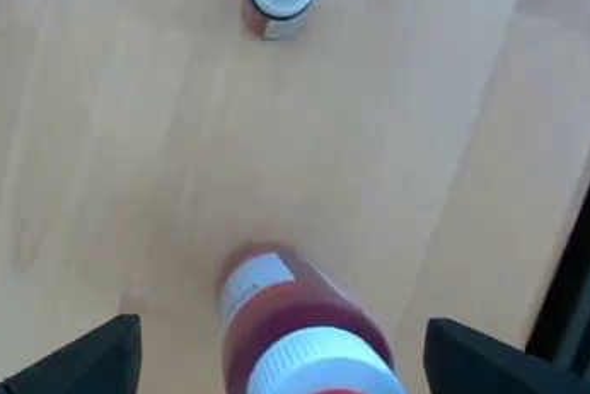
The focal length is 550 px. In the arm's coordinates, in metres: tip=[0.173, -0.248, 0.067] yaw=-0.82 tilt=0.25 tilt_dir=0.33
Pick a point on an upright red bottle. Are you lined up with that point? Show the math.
Upright red bottle: pixel (309, 379)
Where the gripper would land: (281, 340)
Offset right in the picture ≈ 0.001 m
Offset up in the picture ≈ -0.001 m
Picture right, in the arm's axes = (cos(yaw), sin(yaw)) = (cos(-0.82), sin(-0.82)) = (0.682, -0.731)
Picture up, in the arm's axes = (-sin(yaw), cos(yaw)) = (0.731, 0.682)
Move = offset right * picture right + offset up * picture up = 0.001 * (0.682, -0.731) + (-0.001) * (0.731, 0.682) = (0.000, -0.001) m
Goal = tip + move = (0.173, -0.248) + (0.000, -0.001) = (0.173, -0.249) m
Length of the move = sqrt(0.000^2 + (-0.001)^2) = 0.001 m
Lined up (within 0.02 m)? 0.001 < 0.02, so yes
